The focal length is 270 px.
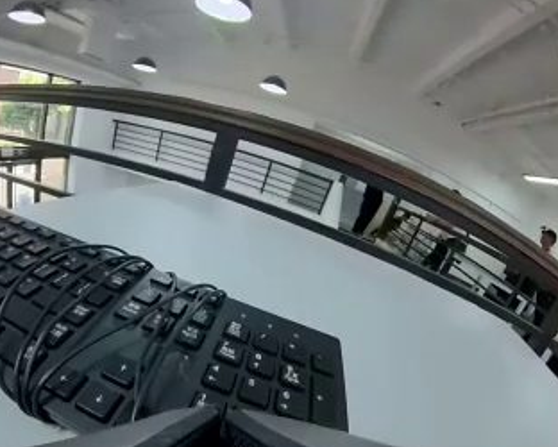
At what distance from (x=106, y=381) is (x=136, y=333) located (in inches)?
1.38

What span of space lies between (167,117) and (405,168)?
2.187 feet

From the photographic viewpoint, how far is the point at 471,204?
2.299 feet

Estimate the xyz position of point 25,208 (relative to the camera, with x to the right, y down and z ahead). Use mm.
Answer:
(-307, -33, 249)

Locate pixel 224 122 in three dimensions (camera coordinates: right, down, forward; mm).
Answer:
(-139, -277, 720)

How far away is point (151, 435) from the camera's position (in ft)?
0.206

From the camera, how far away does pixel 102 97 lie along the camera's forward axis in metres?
0.735

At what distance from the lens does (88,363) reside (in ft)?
0.298

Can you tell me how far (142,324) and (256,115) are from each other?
0.694 meters

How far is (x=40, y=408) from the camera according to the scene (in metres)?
0.064

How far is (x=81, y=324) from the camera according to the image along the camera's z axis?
108 mm

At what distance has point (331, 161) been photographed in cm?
72.0

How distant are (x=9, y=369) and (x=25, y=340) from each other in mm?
15

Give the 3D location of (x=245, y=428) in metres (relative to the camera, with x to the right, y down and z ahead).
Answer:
(-0.009, 0.069, 0.075)

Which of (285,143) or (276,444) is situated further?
(285,143)

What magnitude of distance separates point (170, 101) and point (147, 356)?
2.578 ft

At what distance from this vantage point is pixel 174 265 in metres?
0.266

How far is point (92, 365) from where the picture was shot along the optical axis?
91mm

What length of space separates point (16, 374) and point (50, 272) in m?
0.081
